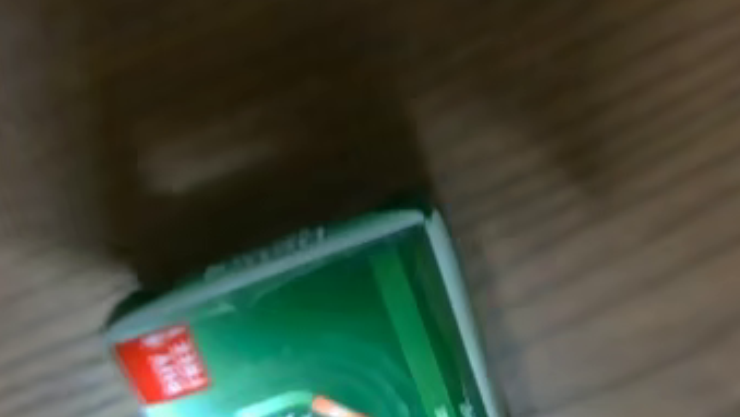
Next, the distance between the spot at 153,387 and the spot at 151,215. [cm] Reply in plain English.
Approximately 3.4 cm.

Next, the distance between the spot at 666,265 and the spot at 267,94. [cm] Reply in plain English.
Approximately 8.2 cm.

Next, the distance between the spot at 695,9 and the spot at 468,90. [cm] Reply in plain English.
Approximately 4.3 cm.

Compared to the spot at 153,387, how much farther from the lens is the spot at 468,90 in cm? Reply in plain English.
2.0 cm, approximately.

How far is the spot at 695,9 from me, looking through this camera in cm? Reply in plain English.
The spot at 695,9 sits about 12.5 cm away.

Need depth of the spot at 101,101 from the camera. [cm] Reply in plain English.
About 12.3 cm.

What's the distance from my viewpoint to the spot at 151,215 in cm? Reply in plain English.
12.8 cm.

